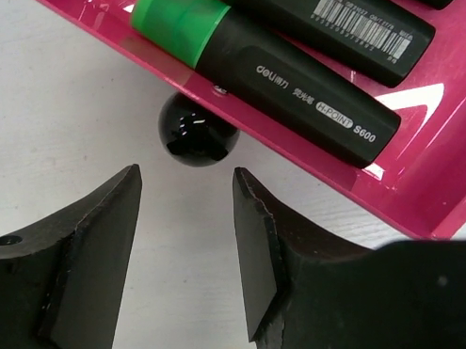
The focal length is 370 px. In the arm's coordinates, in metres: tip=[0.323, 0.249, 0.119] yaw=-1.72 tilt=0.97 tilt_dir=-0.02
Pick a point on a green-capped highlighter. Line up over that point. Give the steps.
Green-capped highlighter: at (237, 55)
Going straight down, the gripper lands at: (220, 171)
Offset right in the image ≈ 0.023 m
Offset up in the image ≈ 0.045 m
Image right, in the arm's axes = (cos(yaw), sin(yaw)) = (cos(-1.72), sin(-1.72)) = (-0.149, -0.989)
Image up, in the arm's axes = (-sin(yaw), cos(yaw)) = (0.989, -0.149)
Move = offset right × image right + offset up × image up = 0.023 × (-0.149, -0.989) + 0.045 × (0.989, -0.149) = (0.041, -0.029) m
New position = tip + move = (0.323, 0.249) + (0.041, -0.029) = (0.364, 0.220) m
Distance to move = √(0.041² + (-0.029)²) = 0.050 m
Lined up before the move (within 0.02 m)? 0.050 ≥ 0.02, so no
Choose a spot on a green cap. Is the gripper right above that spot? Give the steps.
Green cap: at (179, 17)
Going straight down, the gripper lands at: (220, 171)
Offset right in the image ≈ 0.001 m
Offset up in the image ≈ 0.059 m
Image right, in the arm's axes = (cos(yaw), sin(yaw)) = (cos(-1.72), sin(-1.72)) = (-0.149, -0.989)
Image up, in the arm's axes = (-sin(yaw), cos(yaw)) = (0.989, -0.149)
Move = offset right × image right + offset up × image up = 0.001 × (-0.149, -0.989) + 0.059 × (0.989, -0.149) = (0.058, -0.010) m
New position = tip + move = (0.323, 0.249) + (0.058, -0.010) = (0.381, 0.239) m
Distance to move = √(0.058² + (-0.010)²) = 0.059 m
Lined up (within 0.02 m)? 0.059 ≥ 0.02, so no
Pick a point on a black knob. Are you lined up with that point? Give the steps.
Black knob: at (196, 135)
Going straight down, the gripper lands at: (220, 171)
Offset right in the image ≈ 0.009 m, ignoring height (the point only appears left of the landing spot because of the viewpoint)
Offset up in the image ≈ 0.015 m
Image right, in the arm's axes = (cos(yaw), sin(yaw)) = (cos(-1.72), sin(-1.72)) = (-0.149, -0.989)
Image up, in the arm's axes = (-sin(yaw), cos(yaw)) = (0.989, -0.149)
Move = offset right × image right + offset up × image up = 0.009 × (-0.149, -0.989) + 0.015 × (0.989, -0.149) = (0.013, -0.011) m
New position = tip + move = (0.323, 0.249) + (0.013, -0.011) = (0.336, 0.238) m
Distance to move = √(0.013² + (-0.011)²) = 0.017 m
Lined up (within 0.02 m)? 0.017 < 0.02, so yes
